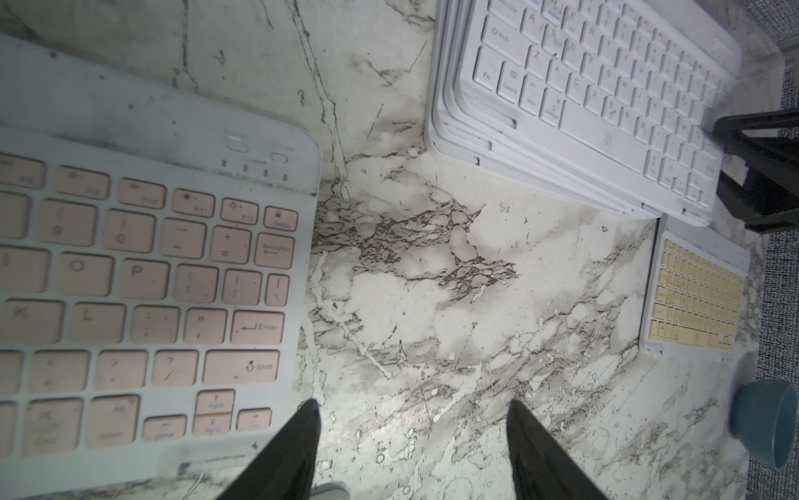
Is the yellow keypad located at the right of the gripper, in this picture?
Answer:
yes
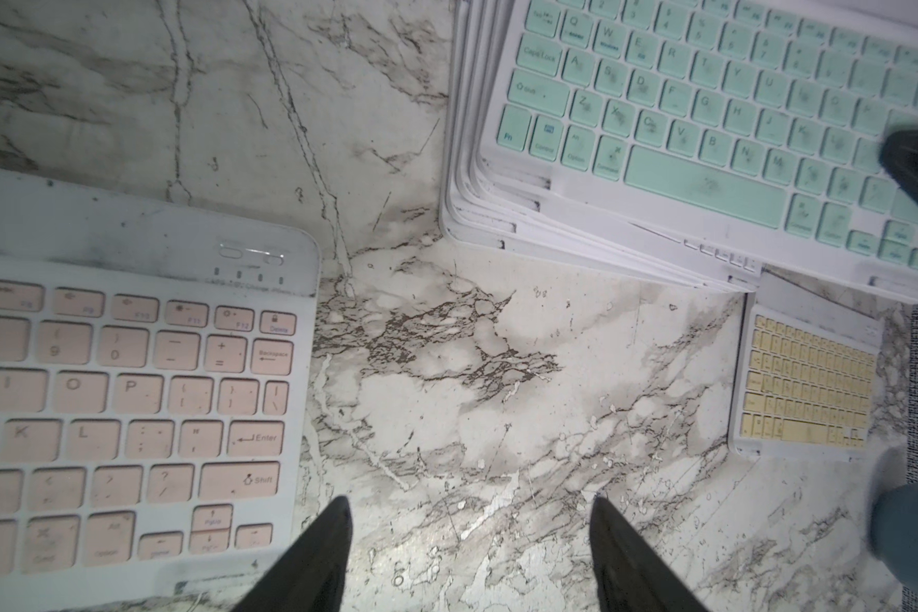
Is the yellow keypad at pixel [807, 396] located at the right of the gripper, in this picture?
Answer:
yes
